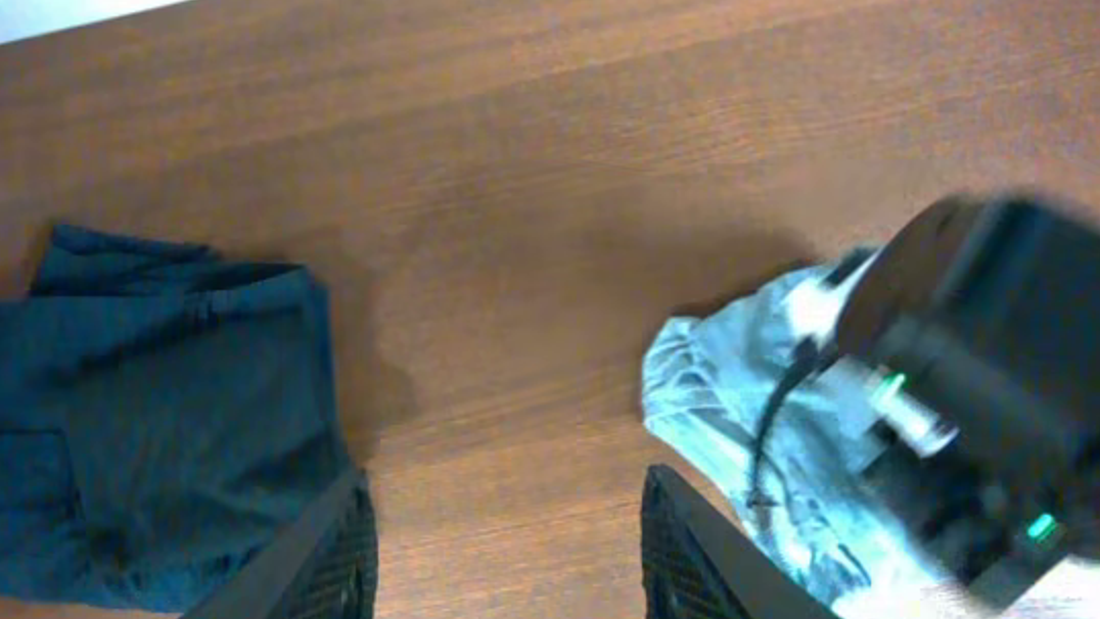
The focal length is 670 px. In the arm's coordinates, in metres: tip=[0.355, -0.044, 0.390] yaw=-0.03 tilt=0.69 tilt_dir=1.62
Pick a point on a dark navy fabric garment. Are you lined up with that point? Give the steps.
Dark navy fabric garment: pixel (150, 442)
Going straight down, the gripper lands at: (545, 436)
Gap right in the picture ≈ -0.253 m
Gap up in the picture ≈ -0.007 m
Picture right, in the arm's axes = (cos(yaw), sin(yaw)) = (cos(-0.03), sin(-0.03)) = (1.000, -0.030)
Picture up, in the arm's axes = (-sin(yaw), cos(yaw)) = (0.030, 1.000)
Move = gap right * picture right + gap up * picture up = -0.253 * (1.000, -0.030) + (-0.007) * (0.030, 1.000) = (-0.253, 0.001) m
New position = tip + move = (0.355, -0.044) + (-0.253, 0.001) = (0.102, -0.043) m
Length of the move = sqrt((-0.253)^2 + 0.001^2) = 0.253 m
Lined up (within 0.02 m)? 0.253 >= 0.02, so no
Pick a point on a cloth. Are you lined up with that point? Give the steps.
Cloth: pixel (835, 542)
Going straight down, the gripper lands at: (545, 436)
Gap right in the picture ≈ 0.199 m
Gap up in the picture ≈ -0.068 m
Picture right, in the arm's axes = (cos(yaw), sin(yaw)) = (cos(-0.03), sin(-0.03)) = (1.000, -0.030)
Picture up, in the arm's axes = (-sin(yaw), cos(yaw)) = (0.030, 1.000)
Move = gap right * picture right + gap up * picture up = 0.199 * (1.000, -0.030) + (-0.068) * (0.030, 1.000) = (0.197, -0.074) m
New position = tip + move = (0.355, -0.044) + (0.197, -0.074) = (0.552, -0.118) m
Length of the move = sqrt(0.197^2 + (-0.074)^2) = 0.210 m
Lined up (within 0.02 m)? 0.210 >= 0.02, so no
